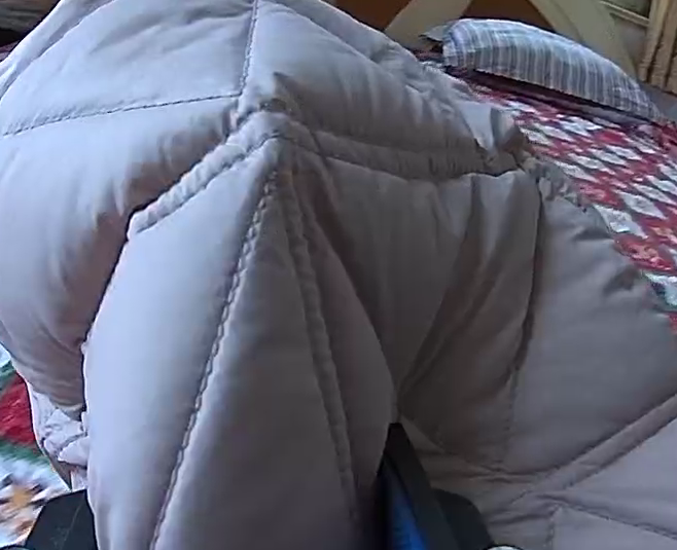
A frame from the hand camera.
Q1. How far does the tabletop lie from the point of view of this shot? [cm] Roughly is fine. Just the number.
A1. Can't see any tabletop

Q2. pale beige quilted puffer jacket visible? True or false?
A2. True

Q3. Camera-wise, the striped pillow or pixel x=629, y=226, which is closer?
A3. pixel x=629, y=226

